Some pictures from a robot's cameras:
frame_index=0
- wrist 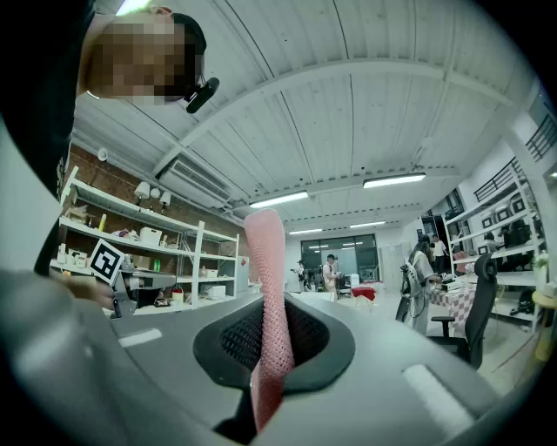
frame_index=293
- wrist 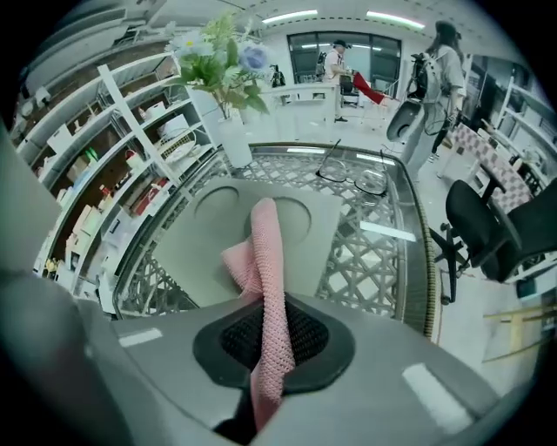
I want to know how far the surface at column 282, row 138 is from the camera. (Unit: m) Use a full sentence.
The range from the camera to the surface at column 282, row 138 is 1.95 metres.
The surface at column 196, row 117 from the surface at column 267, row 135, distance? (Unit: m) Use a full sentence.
distance from the surface at column 196, row 117 to the surface at column 267, row 135 is roughly 1.30 metres
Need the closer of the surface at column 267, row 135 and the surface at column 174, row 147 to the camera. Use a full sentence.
Looking at the surface at column 267, row 135 and the surface at column 174, row 147, the camera sits closer to the surface at column 174, row 147.
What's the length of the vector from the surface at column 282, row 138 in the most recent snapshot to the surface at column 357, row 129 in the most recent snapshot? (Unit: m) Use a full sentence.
The vector from the surface at column 282, row 138 in the most recent snapshot to the surface at column 357, row 129 in the most recent snapshot has a length of 1.38 metres.
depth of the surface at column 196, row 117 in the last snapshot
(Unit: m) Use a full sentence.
Measured from the camera, the surface at column 196, row 117 in the last snapshot is 1.61 metres away.
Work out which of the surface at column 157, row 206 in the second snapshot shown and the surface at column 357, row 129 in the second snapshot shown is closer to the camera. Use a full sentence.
The nearer to the camera, of the surface at column 157, row 206 in the second snapshot shown and the surface at column 357, row 129 in the second snapshot shown, is the surface at column 157, row 206 in the second snapshot shown.
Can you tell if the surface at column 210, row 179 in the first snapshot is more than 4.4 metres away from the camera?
No
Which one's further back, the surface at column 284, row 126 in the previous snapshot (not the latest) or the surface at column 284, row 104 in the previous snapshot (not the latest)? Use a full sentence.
Of the two, the surface at column 284, row 126 in the previous snapshot (not the latest) and the surface at column 284, row 104 in the previous snapshot (not the latest), the farther is the surface at column 284, row 126 in the previous snapshot (not the latest).
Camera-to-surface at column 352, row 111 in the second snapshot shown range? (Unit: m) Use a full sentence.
The depth of the surface at column 352, row 111 in the second snapshot shown is 2.53 metres.
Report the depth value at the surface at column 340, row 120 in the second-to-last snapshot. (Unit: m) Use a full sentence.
Measured from the camera, the surface at column 340, row 120 in the second-to-last snapshot is 1.29 metres away.
